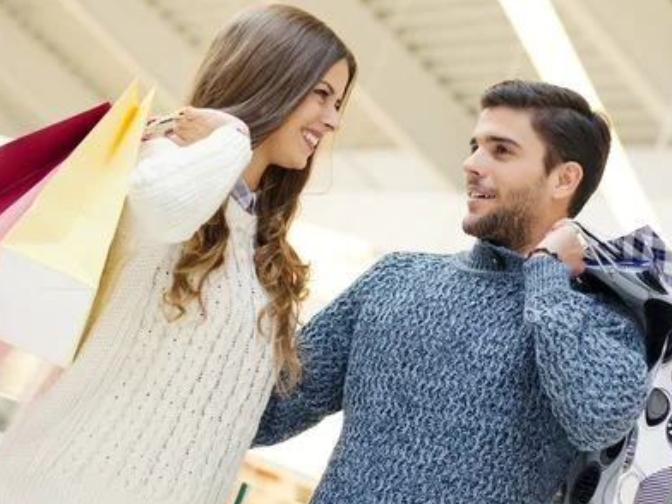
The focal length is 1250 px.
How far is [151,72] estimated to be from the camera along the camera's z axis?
45.0 ft

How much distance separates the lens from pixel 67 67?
56.5ft

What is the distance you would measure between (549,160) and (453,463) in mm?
581

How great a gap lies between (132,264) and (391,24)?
956cm

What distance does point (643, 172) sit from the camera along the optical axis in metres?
10.2

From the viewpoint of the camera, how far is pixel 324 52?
2119mm

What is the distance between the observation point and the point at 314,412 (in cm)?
218

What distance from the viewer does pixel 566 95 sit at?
2.20 meters

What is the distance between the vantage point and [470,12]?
1040 cm

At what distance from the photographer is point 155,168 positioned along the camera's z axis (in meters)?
1.84

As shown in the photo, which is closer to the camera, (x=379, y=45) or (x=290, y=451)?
(x=290, y=451)

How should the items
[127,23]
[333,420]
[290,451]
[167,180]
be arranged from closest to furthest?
[167,180] → [290,451] → [333,420] → [127,23]

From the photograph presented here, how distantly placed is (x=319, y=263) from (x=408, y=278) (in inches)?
281

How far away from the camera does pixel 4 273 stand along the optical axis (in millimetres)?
1703

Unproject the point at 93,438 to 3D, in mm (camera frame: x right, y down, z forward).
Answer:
(-368, 282, 1884)

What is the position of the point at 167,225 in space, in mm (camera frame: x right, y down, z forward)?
(-248, -39, 1832)

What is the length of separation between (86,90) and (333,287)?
893 cm

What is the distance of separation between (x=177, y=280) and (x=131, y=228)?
107mm

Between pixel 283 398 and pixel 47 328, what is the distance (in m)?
0.55

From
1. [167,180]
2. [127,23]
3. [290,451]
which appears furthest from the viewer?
[127,23]

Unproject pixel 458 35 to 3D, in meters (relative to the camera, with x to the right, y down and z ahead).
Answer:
(1.06, -1.88, 10.82)

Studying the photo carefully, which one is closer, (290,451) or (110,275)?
(110,275)
